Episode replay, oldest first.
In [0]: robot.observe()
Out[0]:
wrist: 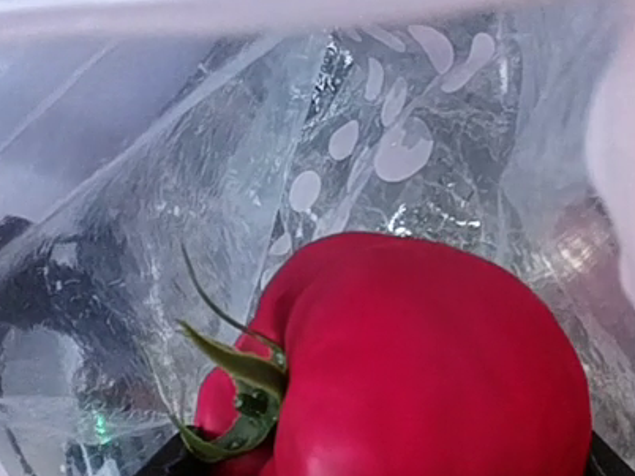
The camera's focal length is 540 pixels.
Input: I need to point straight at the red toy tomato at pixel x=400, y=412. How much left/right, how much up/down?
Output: 2 mm to the right and 35 mm up should do it.
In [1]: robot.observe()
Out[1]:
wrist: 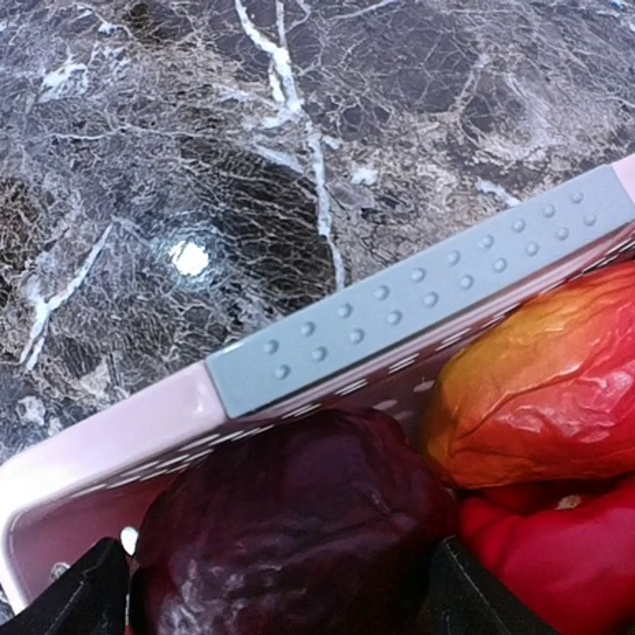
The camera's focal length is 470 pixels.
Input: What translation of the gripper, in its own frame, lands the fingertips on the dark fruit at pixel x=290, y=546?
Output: About 2 mm to the right, 16 mm up and 6 mm back.
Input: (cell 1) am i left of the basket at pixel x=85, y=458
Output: No
